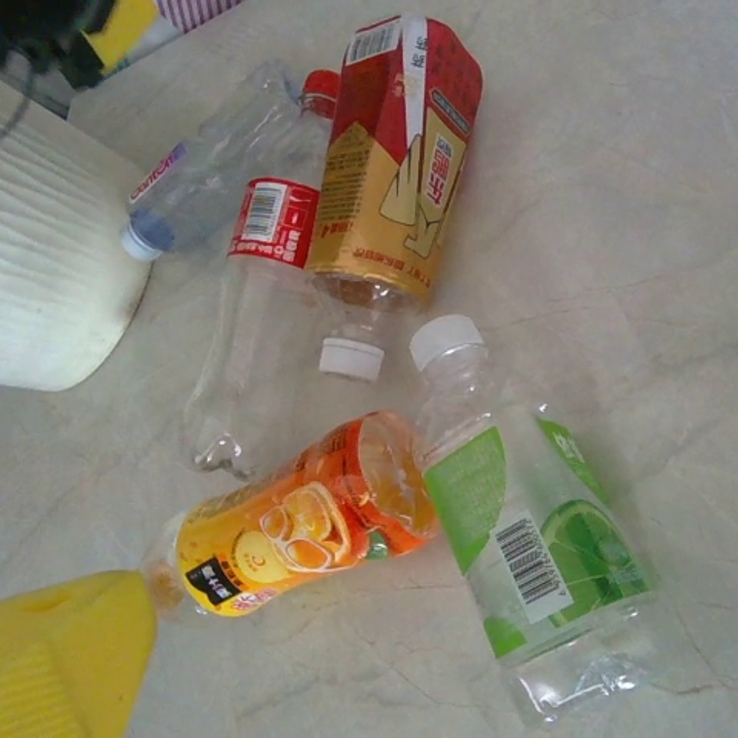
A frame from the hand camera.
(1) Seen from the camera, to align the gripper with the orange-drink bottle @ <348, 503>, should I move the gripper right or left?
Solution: left
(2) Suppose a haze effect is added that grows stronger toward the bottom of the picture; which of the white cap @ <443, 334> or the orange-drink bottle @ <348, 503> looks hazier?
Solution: the orange-drink bottle
